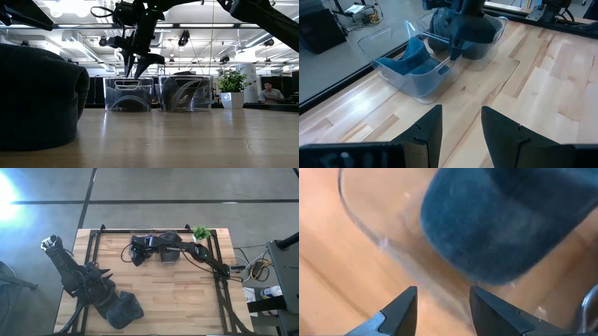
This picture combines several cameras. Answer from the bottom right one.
Please report the left/right offset of the blue hat at (507, 217) from the gripper. In mm, please. Just the number. Count right as positive. Answer: 50
Compute the up-down displacement of the blue hat at (507, 217) from the gripper's pointing axis in the tool frame. In mm, please. Just the number. Count up as positive. Answer: 37
